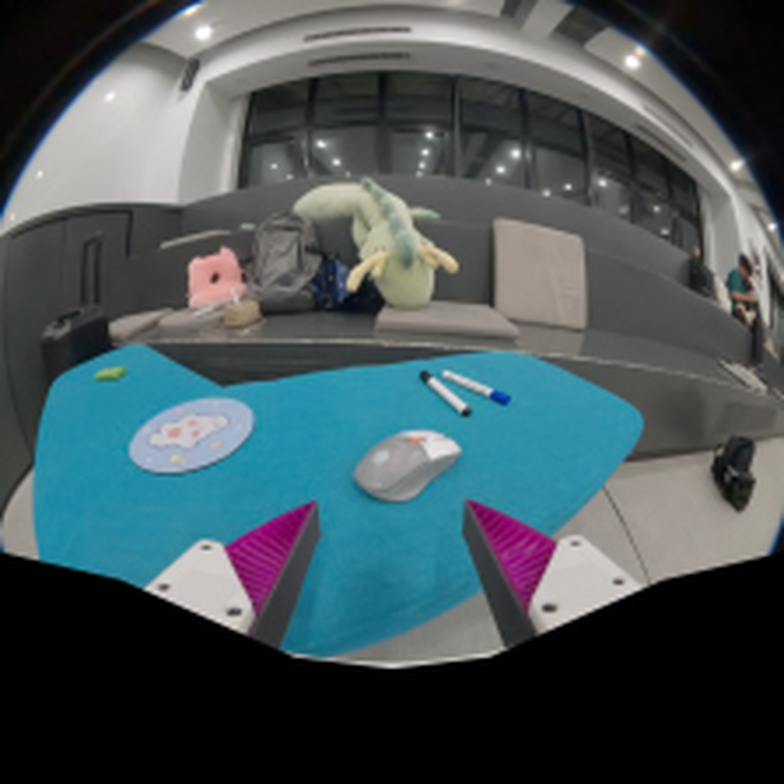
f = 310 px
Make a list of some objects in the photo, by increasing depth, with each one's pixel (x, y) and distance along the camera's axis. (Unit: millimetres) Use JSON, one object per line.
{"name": "gray computer mouse", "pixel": [400, 467], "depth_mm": 292}
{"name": "round blue mouse pad", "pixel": [197, 432], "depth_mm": 357}
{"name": "black marker", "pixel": [453, 400], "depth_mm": 464}
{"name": "blue marker", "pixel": [498, 397], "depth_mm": 485}
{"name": "green dragon plush toy", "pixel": [397, 257], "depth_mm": 950}
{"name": "beige cushion", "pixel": [187, 320], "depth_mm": 978}
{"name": "beige cushion", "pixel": [439, 316], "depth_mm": 1000}
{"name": "gray backpack", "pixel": [281, 267], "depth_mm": 1133}
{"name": "beige cushion", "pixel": [537, 271], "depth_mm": 1164}
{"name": "dark blue bag", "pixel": [330, 292], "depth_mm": 1169}
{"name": "pink plush toy", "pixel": [215, 278], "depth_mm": 1250}

